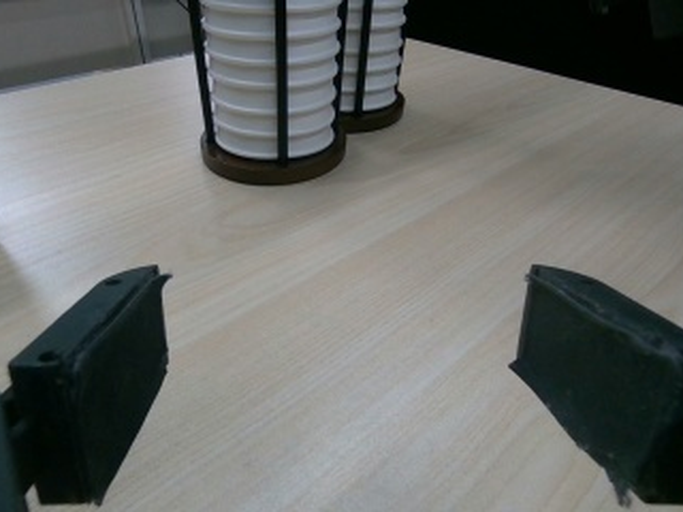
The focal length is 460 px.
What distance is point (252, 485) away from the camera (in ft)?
0.486

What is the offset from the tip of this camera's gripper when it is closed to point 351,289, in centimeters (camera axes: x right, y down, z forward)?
(0.3, 1.0, 11.4)

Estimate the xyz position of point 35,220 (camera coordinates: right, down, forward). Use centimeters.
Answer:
(-18.2, -2.1, 25.9)

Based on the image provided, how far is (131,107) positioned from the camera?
0.402 meters

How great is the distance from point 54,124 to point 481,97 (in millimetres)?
388

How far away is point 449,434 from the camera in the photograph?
16.9cm

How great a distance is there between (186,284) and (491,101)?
1.151 ft

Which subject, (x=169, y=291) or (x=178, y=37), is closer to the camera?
(x=169, y=291)

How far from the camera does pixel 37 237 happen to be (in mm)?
246

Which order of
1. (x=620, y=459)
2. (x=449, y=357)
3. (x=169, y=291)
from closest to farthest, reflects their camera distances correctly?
1. (x=620, y=459)
2. (x=449, y=357)
3. (x=169, y=291)

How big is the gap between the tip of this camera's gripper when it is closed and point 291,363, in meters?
0.088

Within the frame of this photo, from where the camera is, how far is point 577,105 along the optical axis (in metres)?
0.449

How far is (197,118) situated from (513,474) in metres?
0.348

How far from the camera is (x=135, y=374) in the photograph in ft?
0.262

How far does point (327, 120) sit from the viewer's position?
31.0 cm

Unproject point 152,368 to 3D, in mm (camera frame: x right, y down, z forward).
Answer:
(-37, 22, 87)

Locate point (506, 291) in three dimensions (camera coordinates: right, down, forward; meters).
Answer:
(0.080, 0.017, 0.232)

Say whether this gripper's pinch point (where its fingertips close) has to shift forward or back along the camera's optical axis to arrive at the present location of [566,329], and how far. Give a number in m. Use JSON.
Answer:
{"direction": "back", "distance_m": 0.028}

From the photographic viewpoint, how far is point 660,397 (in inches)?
2.63

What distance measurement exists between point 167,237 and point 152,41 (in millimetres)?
1601

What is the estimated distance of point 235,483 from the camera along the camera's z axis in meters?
0.149

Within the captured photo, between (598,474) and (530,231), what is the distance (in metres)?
0.146

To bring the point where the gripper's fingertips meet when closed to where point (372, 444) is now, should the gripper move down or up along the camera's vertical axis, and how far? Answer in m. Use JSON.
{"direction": "down", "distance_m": 0.060}

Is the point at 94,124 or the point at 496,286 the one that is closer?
the point at 496,286

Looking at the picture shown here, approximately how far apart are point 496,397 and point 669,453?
0.389 ft

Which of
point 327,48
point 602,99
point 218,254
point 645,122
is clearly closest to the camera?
point 218,254

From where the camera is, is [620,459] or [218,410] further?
[218,410]
